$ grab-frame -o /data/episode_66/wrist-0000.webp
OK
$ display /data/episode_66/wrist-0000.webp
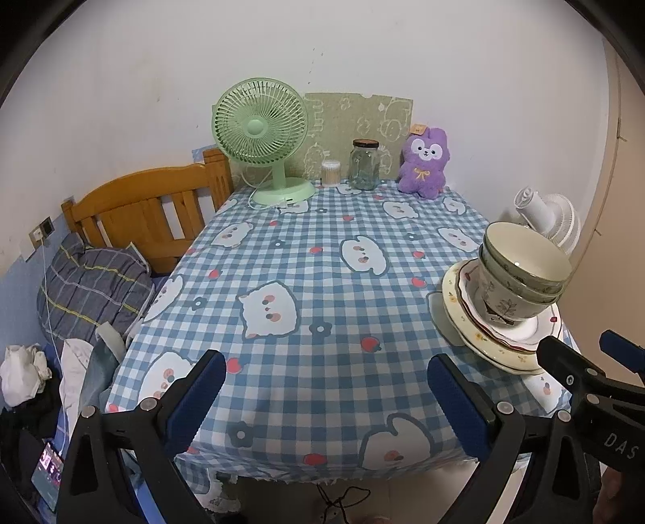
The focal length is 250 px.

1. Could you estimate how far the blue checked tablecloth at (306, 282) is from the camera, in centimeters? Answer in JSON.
{"value_cm": 37.3}
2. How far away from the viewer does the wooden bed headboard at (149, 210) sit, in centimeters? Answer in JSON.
{"value_cm": 72.8}
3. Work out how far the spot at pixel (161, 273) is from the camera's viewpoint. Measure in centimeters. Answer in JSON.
{"value_cm": 92.0}
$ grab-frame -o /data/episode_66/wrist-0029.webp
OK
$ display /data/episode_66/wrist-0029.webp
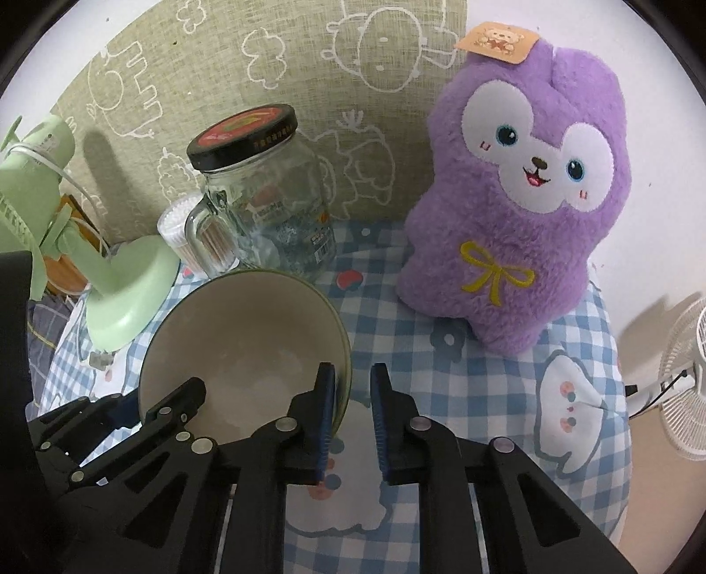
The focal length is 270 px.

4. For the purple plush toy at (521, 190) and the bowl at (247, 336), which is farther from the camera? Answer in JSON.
{"value": "bowl"}
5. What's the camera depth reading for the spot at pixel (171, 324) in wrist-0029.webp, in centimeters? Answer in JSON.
{"value_cm": 14.4}
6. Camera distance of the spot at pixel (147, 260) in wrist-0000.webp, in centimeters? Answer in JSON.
{"value_cm": 86.6}
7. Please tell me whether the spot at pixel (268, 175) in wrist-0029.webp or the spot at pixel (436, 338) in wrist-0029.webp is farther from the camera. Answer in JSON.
{"value": "spot at pixel (436, 338) in wrist-0029.webp"}
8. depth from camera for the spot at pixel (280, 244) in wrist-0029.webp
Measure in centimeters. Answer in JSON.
{"value_cm": 17.6}
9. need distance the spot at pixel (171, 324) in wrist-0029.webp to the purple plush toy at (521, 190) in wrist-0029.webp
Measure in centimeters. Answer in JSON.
{"value_cm": 21.0}
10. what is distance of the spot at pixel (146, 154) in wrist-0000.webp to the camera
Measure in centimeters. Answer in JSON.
{"value_cm": 60.8}
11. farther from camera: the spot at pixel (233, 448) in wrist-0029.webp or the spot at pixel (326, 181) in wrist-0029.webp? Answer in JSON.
{"value": "spot at pixel (326, 181) in wrist-0029.webp"}
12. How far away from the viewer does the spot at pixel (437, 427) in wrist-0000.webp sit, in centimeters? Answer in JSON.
{"value_cm": 20.2}
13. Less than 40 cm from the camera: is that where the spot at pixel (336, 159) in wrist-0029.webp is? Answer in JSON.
{"value": true}
